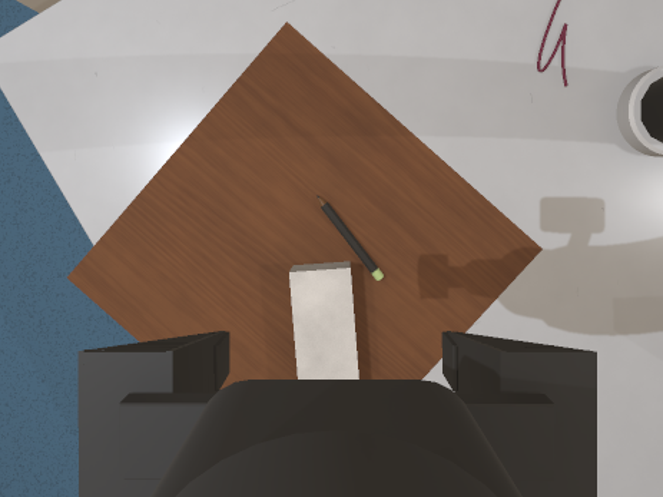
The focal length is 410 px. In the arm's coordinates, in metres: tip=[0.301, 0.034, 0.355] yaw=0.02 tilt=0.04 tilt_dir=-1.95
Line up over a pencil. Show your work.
Pencil: pixel (351, 239)
Going straight down, the gripper lands at: (339, 242)
Error right in the image ≈ 0.012 m
Error up in the image ≈ 0.004 m
Image right, in the arm's axes = (cos(yaw), sin(yaw)) = (cos(0.02), sin(0.02)) = (1.000, 0.020)
Image up, in the arm's axes = (-sin(yaw), cos(yaw)) = (-0.020, 1.000)
Move = error right × image right + error up × image up = 0.012 × (1.000, 0.020) + 0.004 × (-0.020, 1.000) = (0.012, 0.004) m
Target = tip + move = (0.301, 0.034) + (0.012, 0.004) = (0.313, 0.038) m
Distance to move = √(0.012² + 0.004²) = 0.013 m
Lined up to begin with (within 0.02 m)? 0.013 < 0.02, so yes
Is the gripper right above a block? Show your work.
Block: pixel (324, 321)
Going straight down, the gripper lands at: (339, 242)
Error right in the image ≈ -0.014 m
Error up in the image ≈ -0.073 m
Image right, in the arm's axes = (cos(yaw), sin(yaw)) = (cos(0.02), sin(0.02)) = (1.000, 0.020)
Image up, in the arm's axes = (-sin(yaw), cos(yaw)) = (-0.020, 1.000)
Move = error right × image right + error up × image up = -0.014 × (1.000, 0.020) + (-0.073) × (-0.020, 1.000) = (-0.013, -0.073) m
Target = tip + move = (0.301, 0.034) + (-0.013, -0.073) = (0.288, -0.039) m
Distance to move = √((-0.013)² + (-0.073)²) = 0.074 m
Lined up (within 0.02 m)? 0.074 ≥ 0.02, so no
